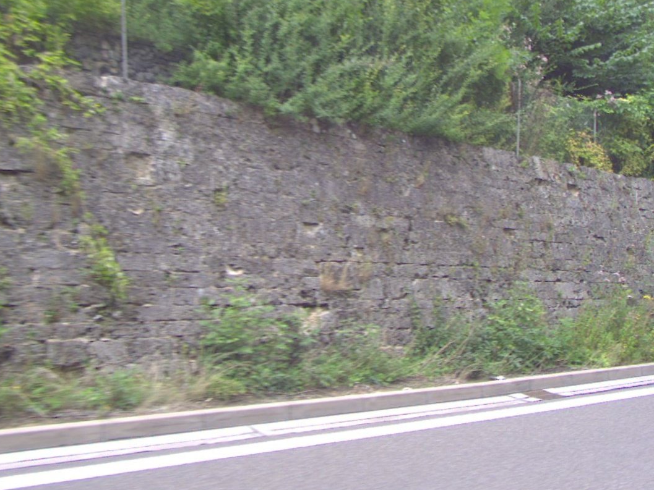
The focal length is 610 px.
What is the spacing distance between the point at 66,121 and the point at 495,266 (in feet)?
23.6

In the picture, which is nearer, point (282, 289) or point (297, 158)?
point (282, 289)

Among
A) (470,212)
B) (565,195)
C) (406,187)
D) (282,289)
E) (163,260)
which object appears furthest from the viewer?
(565,195)

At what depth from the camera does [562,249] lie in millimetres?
11941

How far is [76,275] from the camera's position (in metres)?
6.62

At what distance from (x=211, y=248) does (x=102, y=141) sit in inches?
70.7

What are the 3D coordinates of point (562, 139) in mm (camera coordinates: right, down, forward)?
(5074, -2170, 13663)

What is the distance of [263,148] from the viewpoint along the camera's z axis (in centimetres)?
857

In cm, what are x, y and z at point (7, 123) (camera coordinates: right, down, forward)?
(-356, -130, 667)

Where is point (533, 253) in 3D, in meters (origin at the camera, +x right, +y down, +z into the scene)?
(3.78, 0.16, 11.44)

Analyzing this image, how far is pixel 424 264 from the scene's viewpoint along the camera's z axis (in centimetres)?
973

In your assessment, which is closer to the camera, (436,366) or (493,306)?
(436,366)

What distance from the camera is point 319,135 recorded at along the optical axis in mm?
9252

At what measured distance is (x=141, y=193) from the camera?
7345 mm

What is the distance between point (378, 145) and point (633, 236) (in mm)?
7158

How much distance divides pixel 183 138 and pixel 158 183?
721 millimetres

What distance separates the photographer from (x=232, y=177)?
320 inches

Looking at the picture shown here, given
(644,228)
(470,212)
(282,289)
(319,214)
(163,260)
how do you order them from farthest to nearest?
(644,228), (470,212), (319,214), (282,289), (163,260)

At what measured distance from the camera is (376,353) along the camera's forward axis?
827 centimetres

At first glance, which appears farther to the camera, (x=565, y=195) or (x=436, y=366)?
(x=565, y=195)

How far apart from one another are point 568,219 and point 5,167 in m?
10.1

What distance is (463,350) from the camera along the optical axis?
895 cm

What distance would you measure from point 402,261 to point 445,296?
0.95 metres
